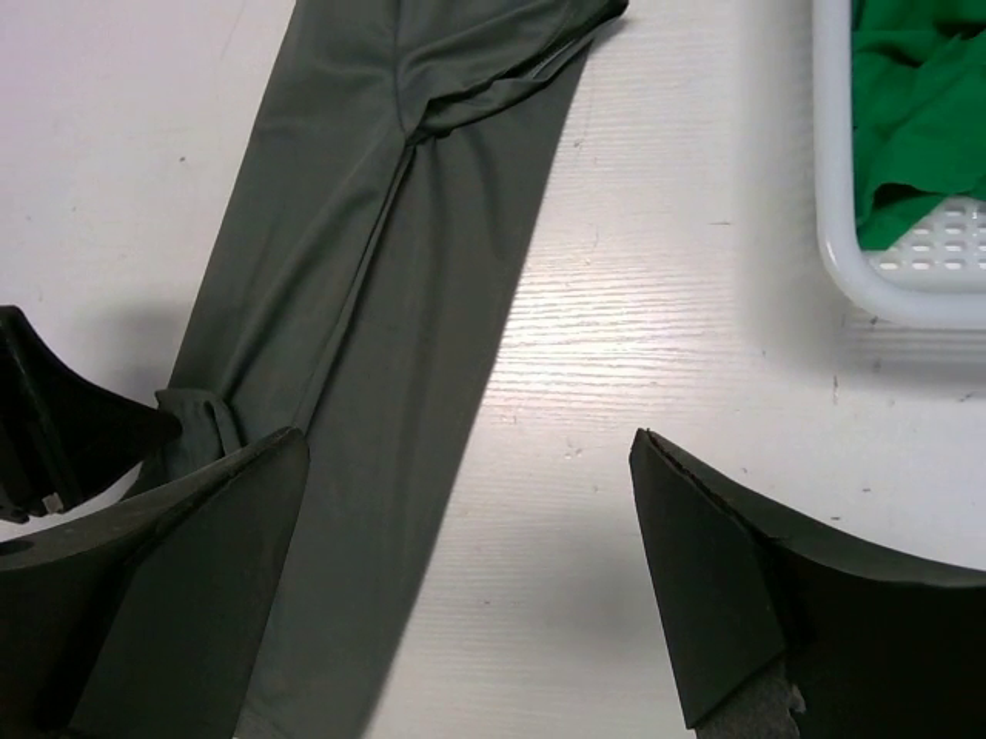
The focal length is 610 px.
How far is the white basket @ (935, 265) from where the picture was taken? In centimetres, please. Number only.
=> 31.6
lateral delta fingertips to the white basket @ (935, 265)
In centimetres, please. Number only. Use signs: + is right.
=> 24.0
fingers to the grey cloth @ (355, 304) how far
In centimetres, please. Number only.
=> 24.7
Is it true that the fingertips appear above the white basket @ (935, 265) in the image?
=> no
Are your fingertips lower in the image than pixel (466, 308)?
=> yes
